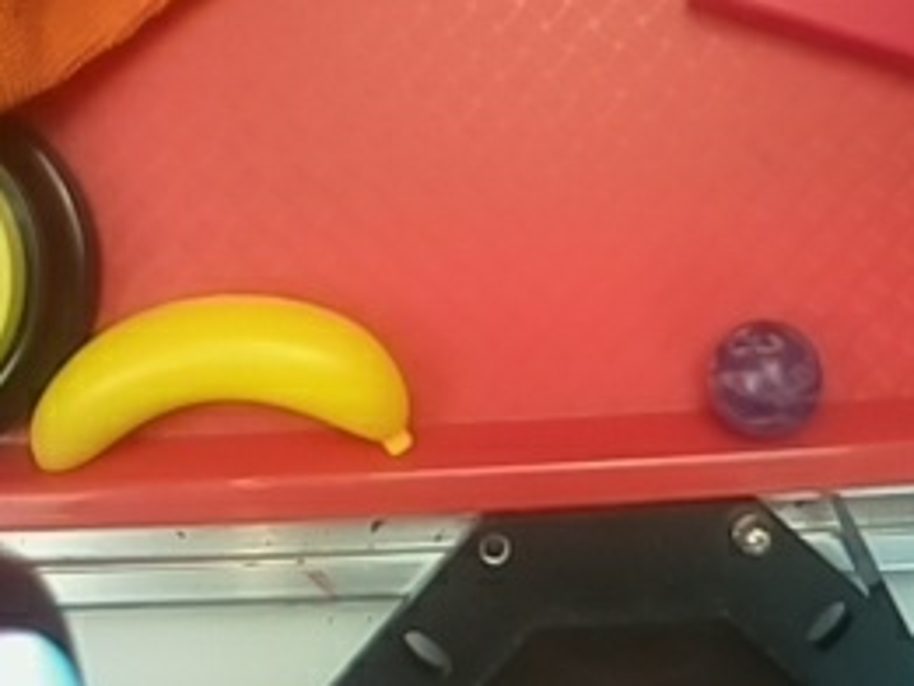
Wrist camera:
To get the ball centred in the shot as soon as possible, should the camera turn right or left?
Right

Between the ball and the image centre, which has the larger pixel x-coordinate, the object or the centre?
The object

